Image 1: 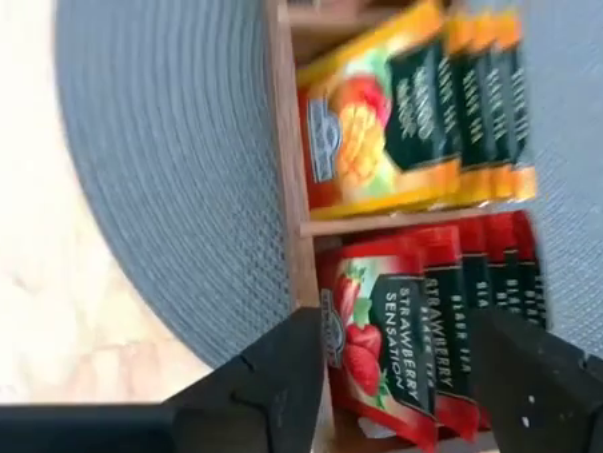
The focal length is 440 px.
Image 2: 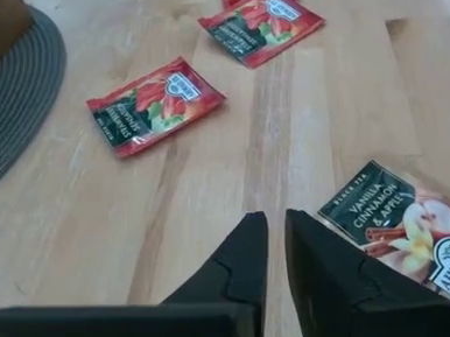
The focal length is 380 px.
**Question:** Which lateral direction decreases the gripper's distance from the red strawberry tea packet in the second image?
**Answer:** left

